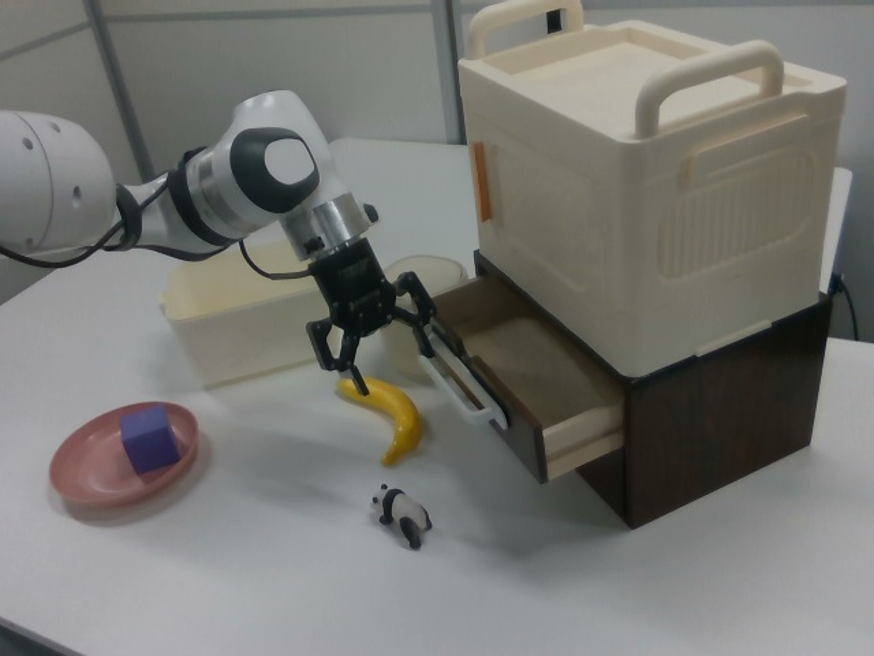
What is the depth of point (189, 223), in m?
0.844
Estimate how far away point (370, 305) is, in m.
0.950
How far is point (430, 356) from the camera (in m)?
0.982
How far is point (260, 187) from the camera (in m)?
0.806
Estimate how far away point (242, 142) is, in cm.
80.6
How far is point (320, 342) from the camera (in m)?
0.927
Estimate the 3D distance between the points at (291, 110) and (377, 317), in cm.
24.7
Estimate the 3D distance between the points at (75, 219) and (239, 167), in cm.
20.3
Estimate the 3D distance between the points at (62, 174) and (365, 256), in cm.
37.2
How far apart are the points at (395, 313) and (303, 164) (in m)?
0.205
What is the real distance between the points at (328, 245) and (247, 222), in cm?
10.0
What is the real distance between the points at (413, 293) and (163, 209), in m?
0.293
